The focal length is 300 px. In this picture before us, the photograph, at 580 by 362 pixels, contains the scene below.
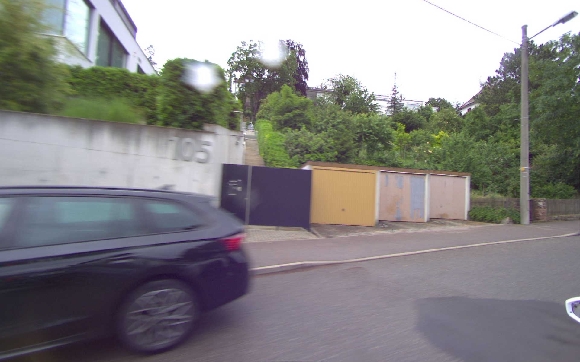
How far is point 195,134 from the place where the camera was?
7112 millimetres

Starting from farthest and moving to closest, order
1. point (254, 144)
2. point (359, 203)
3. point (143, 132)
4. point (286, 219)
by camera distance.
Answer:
point (254, 144) > point (359, 203) > point (286, 219) > point (143, 132)

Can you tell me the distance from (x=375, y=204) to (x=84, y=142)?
9.76m

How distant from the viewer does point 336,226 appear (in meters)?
10.8

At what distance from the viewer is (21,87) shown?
6964 mm

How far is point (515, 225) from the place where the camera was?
11822 mm

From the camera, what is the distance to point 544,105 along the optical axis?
19.9m

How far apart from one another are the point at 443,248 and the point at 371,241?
5.70ft

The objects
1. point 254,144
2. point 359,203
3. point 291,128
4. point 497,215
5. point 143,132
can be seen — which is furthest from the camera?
point 254,144

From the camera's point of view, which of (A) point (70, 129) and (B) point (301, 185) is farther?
(B) point (301, 185)

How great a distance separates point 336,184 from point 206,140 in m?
6.02

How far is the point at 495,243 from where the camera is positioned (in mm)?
8330

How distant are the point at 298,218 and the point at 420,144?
21.2 meters

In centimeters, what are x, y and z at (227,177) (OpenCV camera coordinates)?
(-220, -17, 1012)

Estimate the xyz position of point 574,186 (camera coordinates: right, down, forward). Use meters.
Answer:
(21.58, 0.28, 22.77)

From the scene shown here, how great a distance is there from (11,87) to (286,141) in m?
13.2

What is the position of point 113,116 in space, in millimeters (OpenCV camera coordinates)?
(-4271, -1542, 7107)

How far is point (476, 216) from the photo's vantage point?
1455 centimetres

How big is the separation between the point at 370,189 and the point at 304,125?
1192cm

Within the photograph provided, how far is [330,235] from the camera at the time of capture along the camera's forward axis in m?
9.19

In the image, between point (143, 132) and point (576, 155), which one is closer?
point (143, 132)

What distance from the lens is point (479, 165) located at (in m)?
22.2
